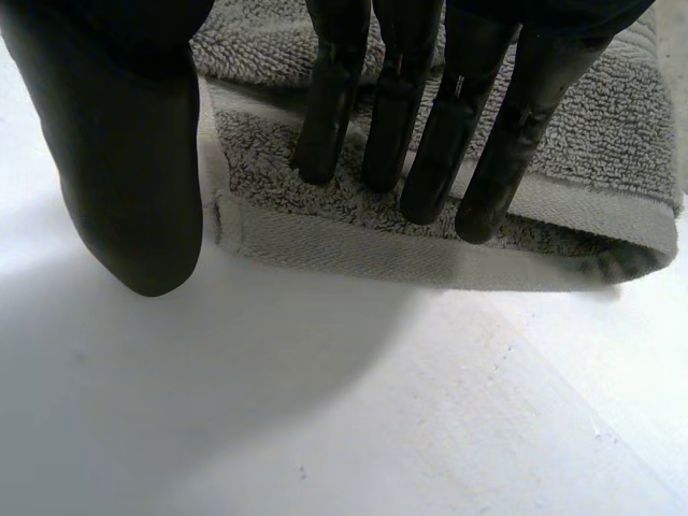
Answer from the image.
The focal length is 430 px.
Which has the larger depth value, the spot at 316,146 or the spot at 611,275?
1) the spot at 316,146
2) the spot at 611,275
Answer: 2
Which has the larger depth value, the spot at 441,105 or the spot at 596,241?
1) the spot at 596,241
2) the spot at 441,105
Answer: 1
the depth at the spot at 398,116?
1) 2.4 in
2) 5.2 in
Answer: 2
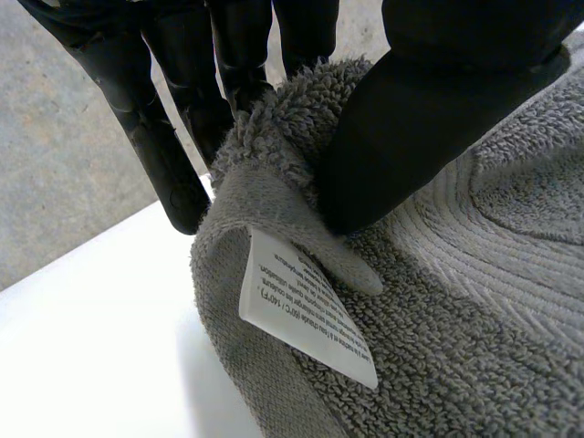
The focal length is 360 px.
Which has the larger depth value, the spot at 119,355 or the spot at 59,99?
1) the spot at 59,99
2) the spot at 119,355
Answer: 1
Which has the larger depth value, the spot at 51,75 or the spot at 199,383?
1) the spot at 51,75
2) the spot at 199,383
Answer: 1
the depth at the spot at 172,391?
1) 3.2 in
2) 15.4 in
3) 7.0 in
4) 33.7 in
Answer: 3
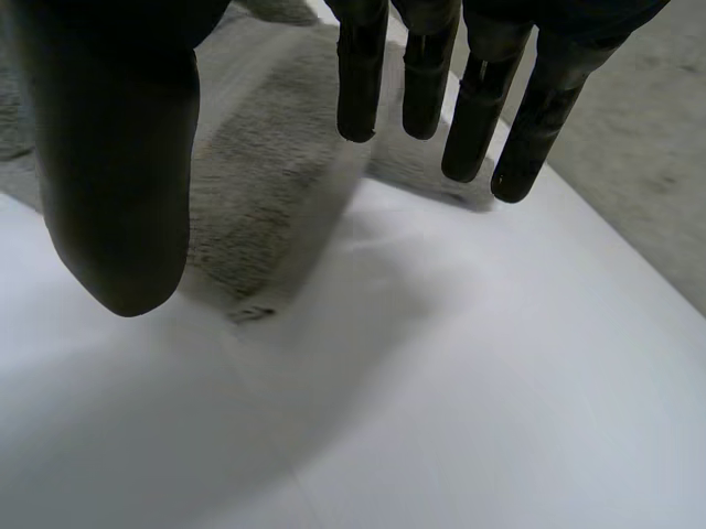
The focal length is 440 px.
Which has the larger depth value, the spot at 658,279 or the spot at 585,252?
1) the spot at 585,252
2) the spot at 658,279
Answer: 2
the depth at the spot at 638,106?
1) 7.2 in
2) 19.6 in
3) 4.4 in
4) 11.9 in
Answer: 2
